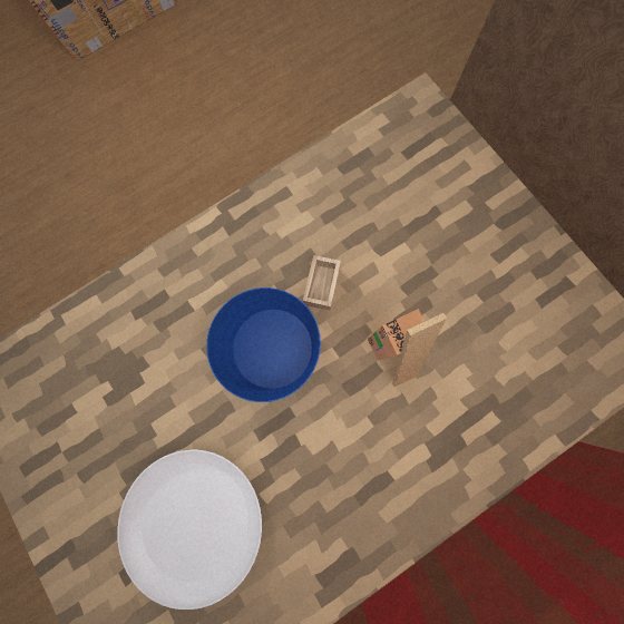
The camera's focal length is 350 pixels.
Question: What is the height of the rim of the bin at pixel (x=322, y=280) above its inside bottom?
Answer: 30mm

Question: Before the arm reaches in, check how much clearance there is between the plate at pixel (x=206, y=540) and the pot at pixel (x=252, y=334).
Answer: 107mm

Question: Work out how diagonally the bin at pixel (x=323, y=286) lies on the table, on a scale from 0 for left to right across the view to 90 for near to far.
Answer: 77 deg

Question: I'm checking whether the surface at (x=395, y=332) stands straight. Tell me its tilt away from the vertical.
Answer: 89 deg

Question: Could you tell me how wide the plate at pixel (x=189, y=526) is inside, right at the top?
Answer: 211mm

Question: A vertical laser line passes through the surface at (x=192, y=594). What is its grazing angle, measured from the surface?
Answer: 54 deg

